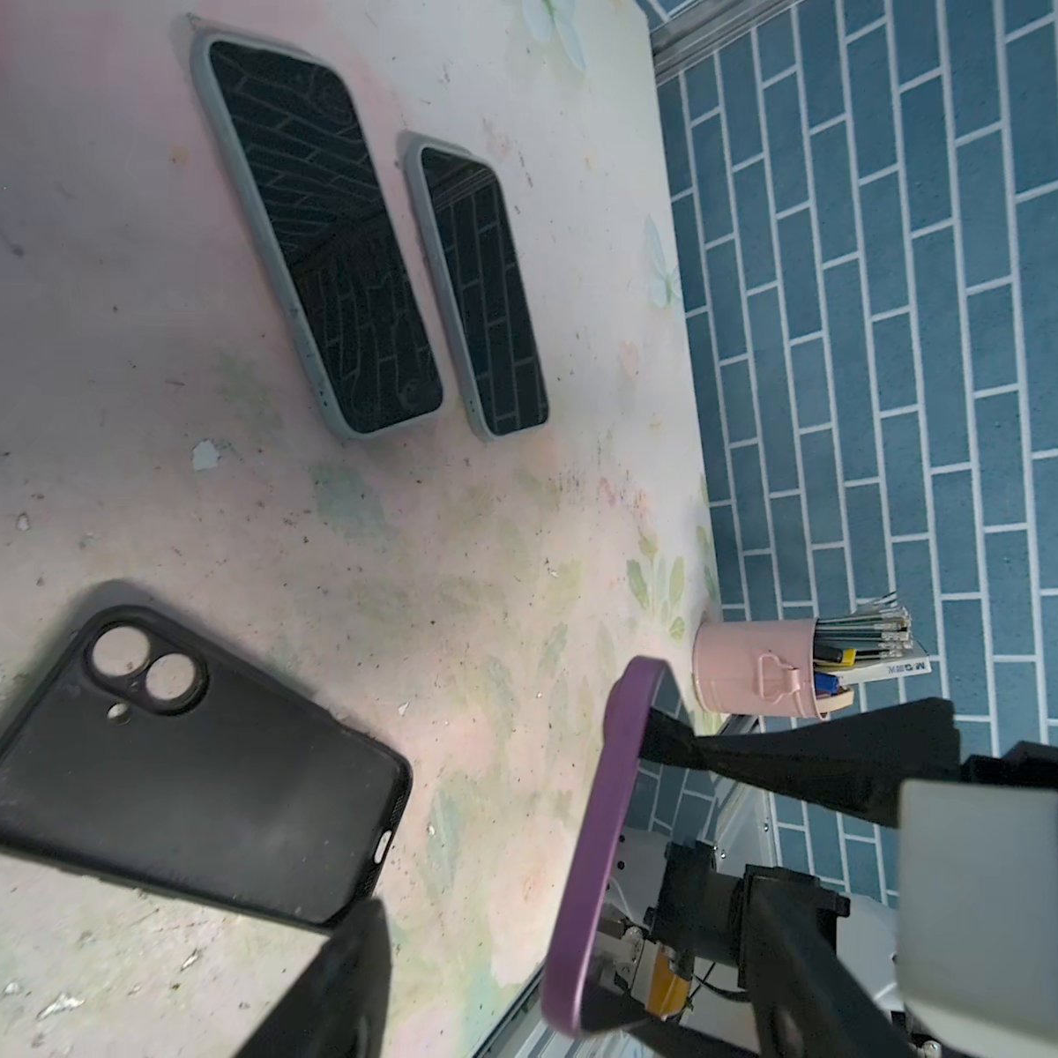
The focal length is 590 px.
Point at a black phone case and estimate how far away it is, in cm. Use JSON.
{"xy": [222, 799], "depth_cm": 22.3}
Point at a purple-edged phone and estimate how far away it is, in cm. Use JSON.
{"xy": [645, 689], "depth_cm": 12.1}
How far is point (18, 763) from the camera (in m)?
0.177
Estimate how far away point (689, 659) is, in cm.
59.9
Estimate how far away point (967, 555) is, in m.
0.608
